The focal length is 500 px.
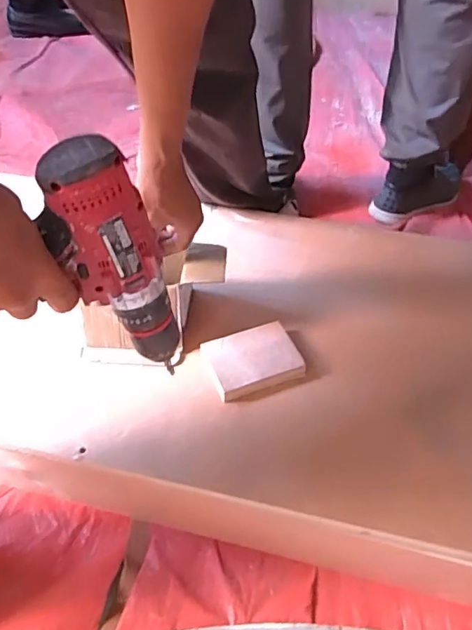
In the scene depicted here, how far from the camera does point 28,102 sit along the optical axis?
4.100ft

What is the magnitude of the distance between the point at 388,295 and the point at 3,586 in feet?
1.88

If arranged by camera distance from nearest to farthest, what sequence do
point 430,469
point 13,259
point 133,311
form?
point 13,259 → point 133,311 → point 430,469

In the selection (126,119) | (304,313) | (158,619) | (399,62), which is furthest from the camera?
(126,119)

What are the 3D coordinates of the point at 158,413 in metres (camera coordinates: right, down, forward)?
(-0.086, 0.110, 0.552)

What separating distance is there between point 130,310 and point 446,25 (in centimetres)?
65.7

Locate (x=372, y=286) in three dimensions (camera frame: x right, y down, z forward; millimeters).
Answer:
(189, -38, 692)

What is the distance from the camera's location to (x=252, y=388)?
0.55m

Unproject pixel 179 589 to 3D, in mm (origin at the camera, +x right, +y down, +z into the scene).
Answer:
(-59, 288, 512)

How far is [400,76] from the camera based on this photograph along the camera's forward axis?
2.742 ft

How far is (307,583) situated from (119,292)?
0.37 metres

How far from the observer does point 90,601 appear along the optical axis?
19.82 inches

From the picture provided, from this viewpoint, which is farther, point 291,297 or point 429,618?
point 291,297

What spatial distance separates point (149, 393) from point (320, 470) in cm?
21.4

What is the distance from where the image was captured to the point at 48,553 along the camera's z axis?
0.54 m

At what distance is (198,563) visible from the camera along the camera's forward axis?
53.0 cm

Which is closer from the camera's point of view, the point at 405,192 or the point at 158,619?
the point at 158,619

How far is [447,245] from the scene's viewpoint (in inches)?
28.05

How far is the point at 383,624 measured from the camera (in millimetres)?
487

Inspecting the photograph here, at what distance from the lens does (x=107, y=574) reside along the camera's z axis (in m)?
0.52

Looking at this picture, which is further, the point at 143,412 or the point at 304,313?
the point at 304,313

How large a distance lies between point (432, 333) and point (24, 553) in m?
0.54

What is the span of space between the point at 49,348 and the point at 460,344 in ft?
1.61
